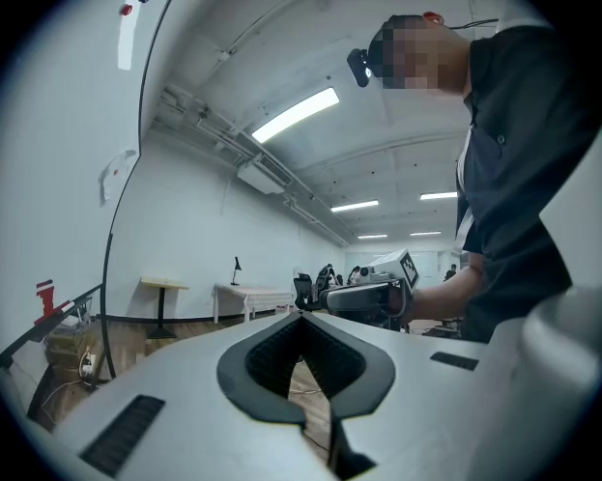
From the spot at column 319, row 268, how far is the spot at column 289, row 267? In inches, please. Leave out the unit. 70.1
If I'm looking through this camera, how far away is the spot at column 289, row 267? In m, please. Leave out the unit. 4.168
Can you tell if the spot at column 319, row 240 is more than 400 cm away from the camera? Yes
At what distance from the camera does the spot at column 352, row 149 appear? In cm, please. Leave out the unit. 251.4
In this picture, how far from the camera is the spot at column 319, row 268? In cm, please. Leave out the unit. 557.6
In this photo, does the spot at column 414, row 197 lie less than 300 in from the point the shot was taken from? Yes
